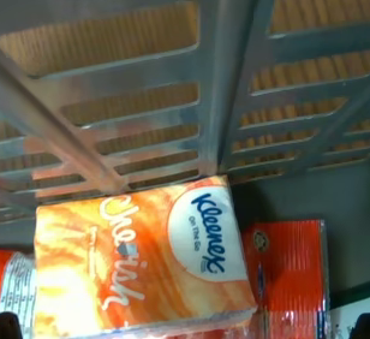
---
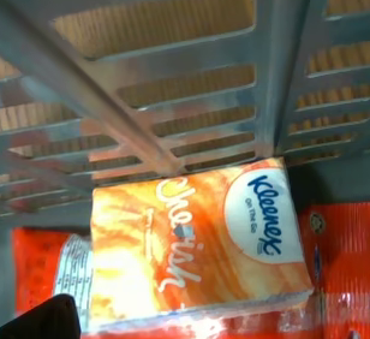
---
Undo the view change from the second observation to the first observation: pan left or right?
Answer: left
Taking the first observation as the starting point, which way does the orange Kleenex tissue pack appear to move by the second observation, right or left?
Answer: right
